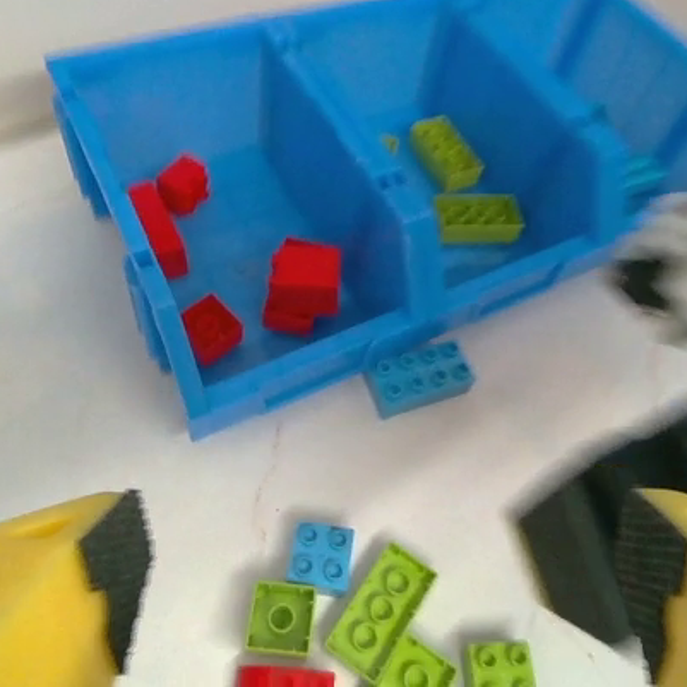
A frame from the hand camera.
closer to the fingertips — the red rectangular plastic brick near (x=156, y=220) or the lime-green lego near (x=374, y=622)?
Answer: The lime-green lego
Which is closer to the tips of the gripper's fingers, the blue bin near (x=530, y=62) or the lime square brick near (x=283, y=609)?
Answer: The lime square brick
